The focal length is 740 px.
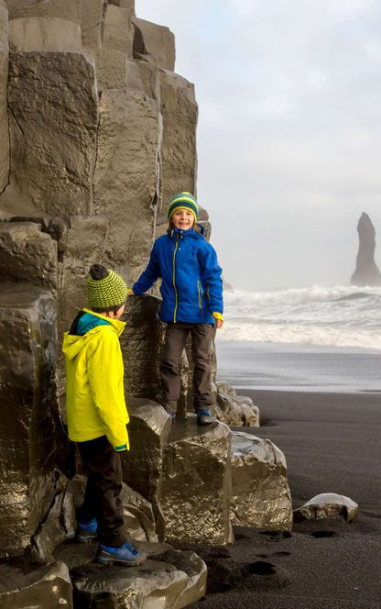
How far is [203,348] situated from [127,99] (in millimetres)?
1962

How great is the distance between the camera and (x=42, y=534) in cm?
354

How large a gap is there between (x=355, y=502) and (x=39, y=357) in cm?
305

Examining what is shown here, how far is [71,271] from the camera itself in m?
4.57

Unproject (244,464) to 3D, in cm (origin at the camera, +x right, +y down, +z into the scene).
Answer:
(35, 105, 485)

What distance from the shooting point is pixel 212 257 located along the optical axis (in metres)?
4.80

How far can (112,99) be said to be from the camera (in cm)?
527

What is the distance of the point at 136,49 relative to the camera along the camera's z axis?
27.3 feet

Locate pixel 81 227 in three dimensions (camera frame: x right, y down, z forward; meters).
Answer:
(-0.69, -0.48, 4.66)

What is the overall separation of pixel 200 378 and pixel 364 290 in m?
31.4

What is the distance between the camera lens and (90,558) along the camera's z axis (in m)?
3.49

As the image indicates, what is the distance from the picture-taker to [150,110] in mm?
5617

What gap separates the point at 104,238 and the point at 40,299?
1.16 m

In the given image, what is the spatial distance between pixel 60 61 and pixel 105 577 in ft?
11.2

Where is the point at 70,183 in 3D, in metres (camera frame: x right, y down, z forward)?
(-0.82, -0.83, 5.06)

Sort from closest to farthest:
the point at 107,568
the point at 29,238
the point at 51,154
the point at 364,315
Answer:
the point at 107,568 < the point at 29,238 < the point at 51,154 < the point at 364,315

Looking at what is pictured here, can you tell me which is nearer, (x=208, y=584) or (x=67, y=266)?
(x=208, y=584)

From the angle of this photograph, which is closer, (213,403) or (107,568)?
(107,568)

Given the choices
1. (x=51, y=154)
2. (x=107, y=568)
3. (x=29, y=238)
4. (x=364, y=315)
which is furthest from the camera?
(x=364, y=315)

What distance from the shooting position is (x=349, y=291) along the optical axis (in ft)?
113

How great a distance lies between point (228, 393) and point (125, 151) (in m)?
4.72

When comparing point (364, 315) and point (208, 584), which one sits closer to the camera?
point (208, 584)

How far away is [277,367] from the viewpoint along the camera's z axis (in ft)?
49.3
